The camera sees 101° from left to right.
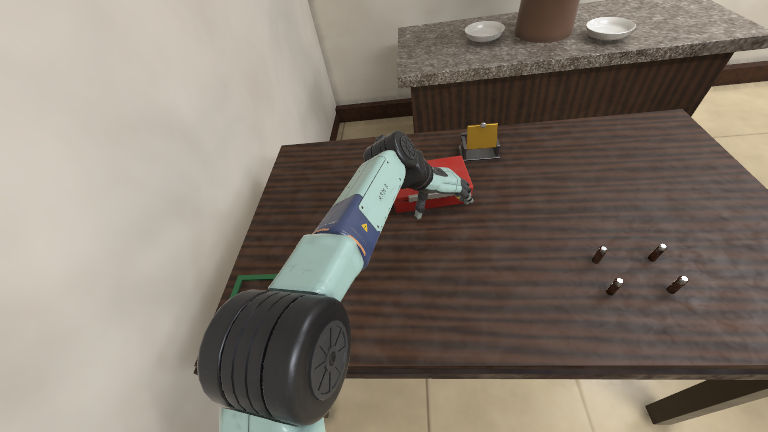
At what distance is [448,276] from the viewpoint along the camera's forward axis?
0.771m

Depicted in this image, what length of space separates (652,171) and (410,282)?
2.496 ft

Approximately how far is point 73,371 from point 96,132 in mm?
479

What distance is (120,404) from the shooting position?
0.694 m

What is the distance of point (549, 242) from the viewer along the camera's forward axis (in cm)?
79.5

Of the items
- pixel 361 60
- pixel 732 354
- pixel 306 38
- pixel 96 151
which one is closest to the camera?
pixel 732 354

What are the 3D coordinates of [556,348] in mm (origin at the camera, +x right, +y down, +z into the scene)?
(344, 264, 636)

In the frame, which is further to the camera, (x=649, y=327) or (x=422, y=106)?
(x=422, y=106)

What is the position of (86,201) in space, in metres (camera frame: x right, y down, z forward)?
(-0.605, -0.030, 0.649)

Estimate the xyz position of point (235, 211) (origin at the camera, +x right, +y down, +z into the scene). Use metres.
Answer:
(-0.541, -0.016, 1.161)

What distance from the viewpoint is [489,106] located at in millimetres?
1727

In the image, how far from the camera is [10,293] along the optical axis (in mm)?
522

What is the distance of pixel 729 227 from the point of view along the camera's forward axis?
757 millimetres

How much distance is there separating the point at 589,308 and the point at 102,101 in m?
1.141

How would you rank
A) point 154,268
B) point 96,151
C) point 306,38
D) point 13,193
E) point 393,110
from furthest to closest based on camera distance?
point 393,110
point 306,38
point 154,268
point 96,151
point 13,193

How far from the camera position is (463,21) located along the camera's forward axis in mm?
1892

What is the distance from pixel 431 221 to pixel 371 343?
36.4cm

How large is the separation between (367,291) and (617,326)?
531 millimetres

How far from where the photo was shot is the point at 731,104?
7.341ft

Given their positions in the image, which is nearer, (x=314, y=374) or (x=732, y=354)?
(x=314, y=374)

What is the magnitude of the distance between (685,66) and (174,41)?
215.2cm

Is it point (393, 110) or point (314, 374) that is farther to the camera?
point (393, 110)

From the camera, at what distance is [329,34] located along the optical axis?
89.38 inches
